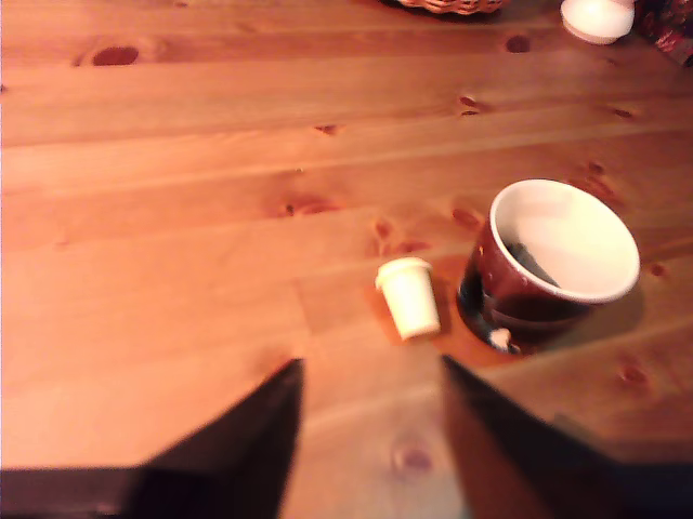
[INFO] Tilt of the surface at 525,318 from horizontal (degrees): 85
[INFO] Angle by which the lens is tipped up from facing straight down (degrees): 37
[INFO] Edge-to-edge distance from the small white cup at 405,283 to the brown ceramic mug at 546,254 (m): 0.019
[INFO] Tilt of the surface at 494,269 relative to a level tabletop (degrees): 84
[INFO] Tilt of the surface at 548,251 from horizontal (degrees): 84
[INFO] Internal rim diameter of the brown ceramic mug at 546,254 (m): 0.076
